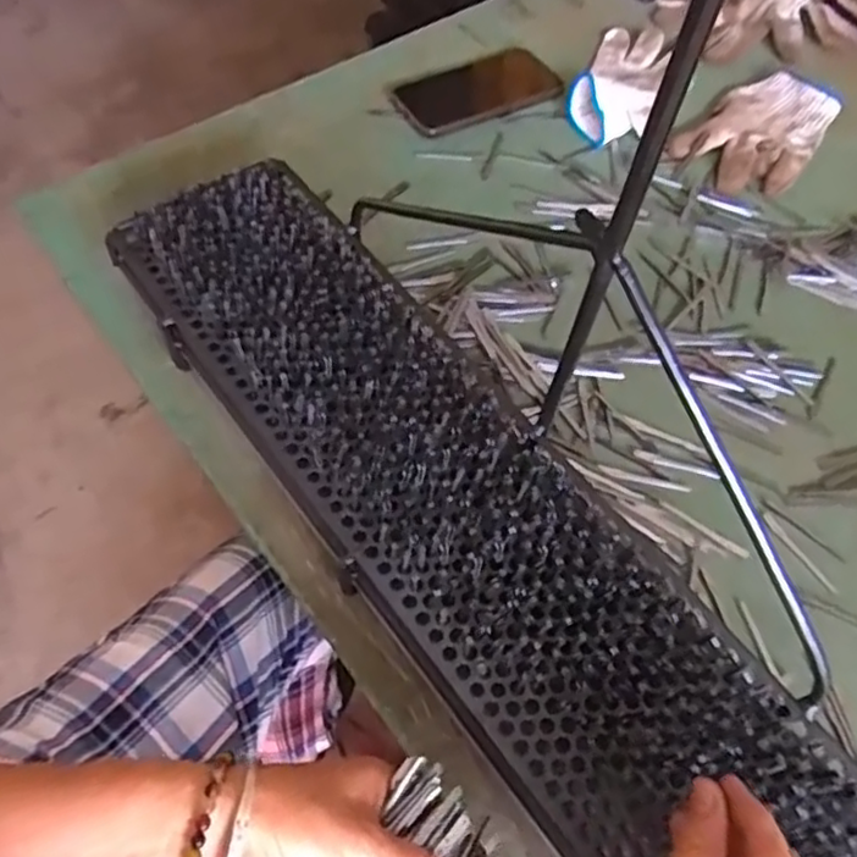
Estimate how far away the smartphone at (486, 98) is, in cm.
71.6
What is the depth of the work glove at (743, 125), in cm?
72.0
